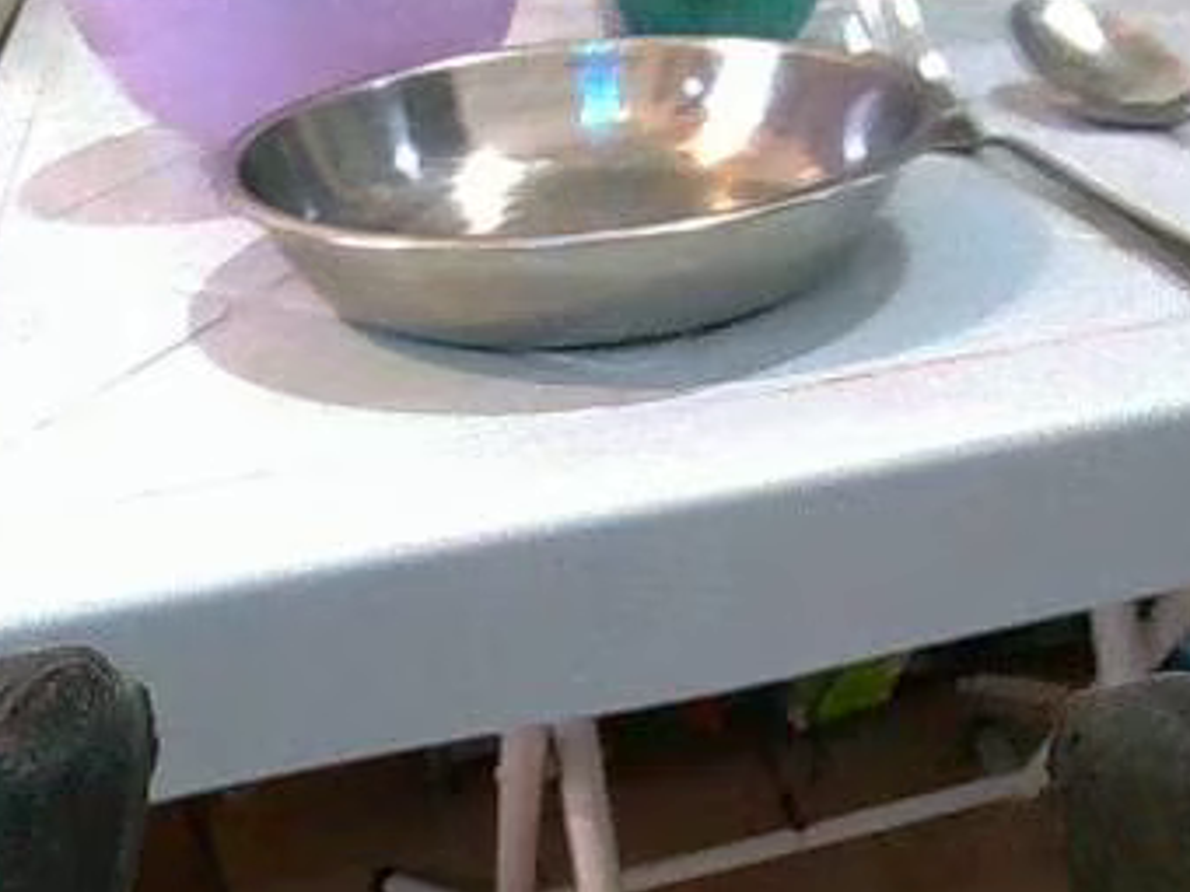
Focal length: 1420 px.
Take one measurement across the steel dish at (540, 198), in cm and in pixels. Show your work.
Real span ~ 12.6 cm
Endpoints: (256, 222), (901, 168)
Apparent span = sqrt((901 - 256)**2 + (222 - 168)**2) = 647 px
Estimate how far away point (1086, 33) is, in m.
0.382
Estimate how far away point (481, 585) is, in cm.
22.9
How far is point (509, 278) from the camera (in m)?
0.261
